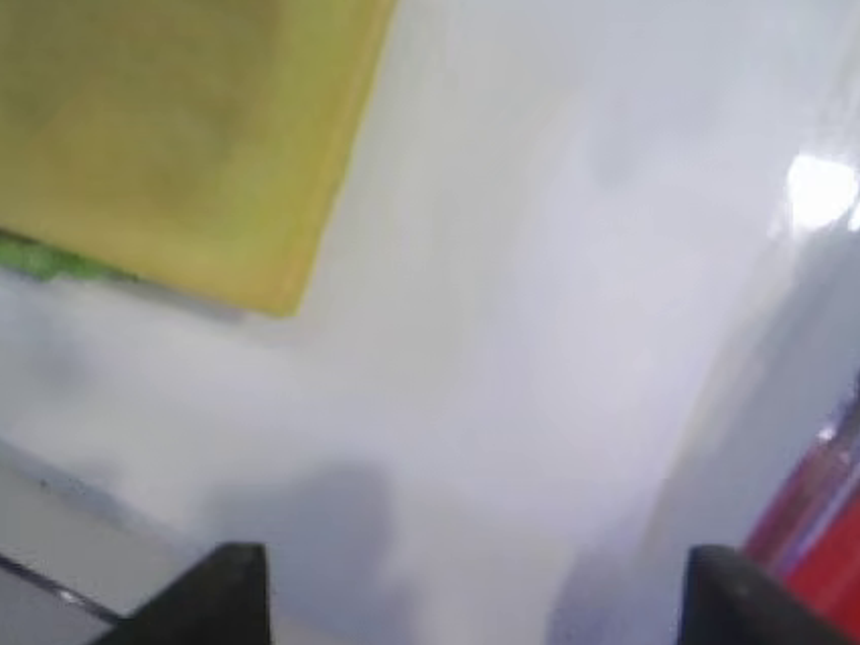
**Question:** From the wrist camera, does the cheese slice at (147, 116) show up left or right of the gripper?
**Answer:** left

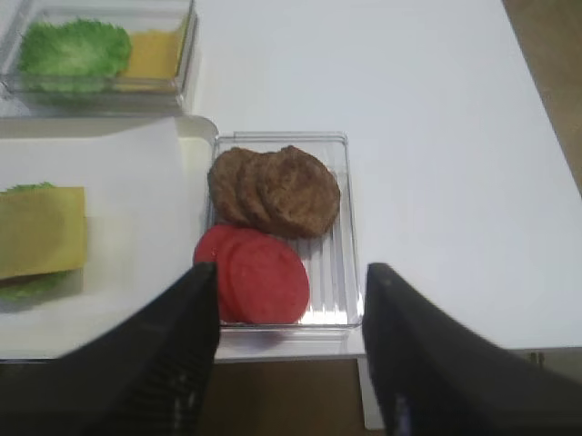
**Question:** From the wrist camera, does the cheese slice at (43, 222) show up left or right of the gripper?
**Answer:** left

